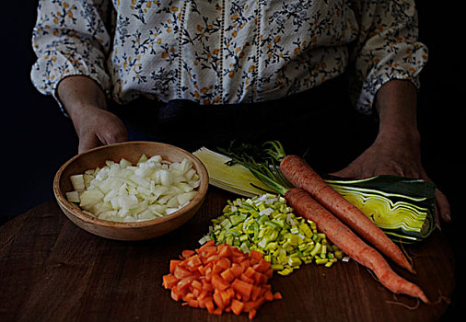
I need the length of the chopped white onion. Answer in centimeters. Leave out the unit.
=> 17.0
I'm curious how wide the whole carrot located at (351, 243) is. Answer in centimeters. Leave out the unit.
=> 2.4
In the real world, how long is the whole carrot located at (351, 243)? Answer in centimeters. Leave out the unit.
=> 22.0
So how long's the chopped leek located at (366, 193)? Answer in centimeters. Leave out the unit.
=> 32.0
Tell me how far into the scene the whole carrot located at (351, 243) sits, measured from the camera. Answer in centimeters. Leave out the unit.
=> 80.8
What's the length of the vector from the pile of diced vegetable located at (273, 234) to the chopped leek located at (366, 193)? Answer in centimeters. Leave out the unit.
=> 15.3
